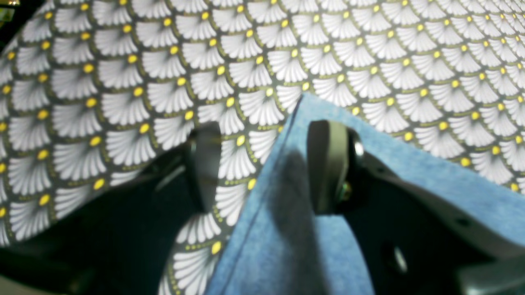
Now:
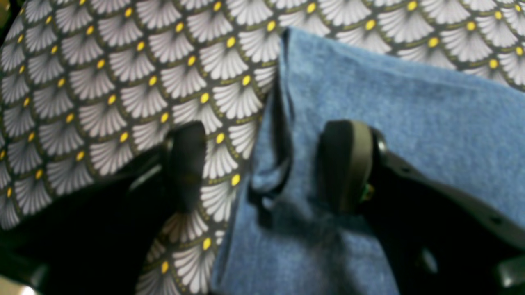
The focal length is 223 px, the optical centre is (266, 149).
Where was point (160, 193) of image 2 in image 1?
on the gripper
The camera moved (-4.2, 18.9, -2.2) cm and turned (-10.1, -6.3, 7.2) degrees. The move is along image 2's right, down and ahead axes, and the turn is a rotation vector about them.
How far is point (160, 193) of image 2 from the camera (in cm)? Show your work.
Match in image 1: it moves with the camera, so can't triangulate
Depth by eye ≈ 8.0 cm
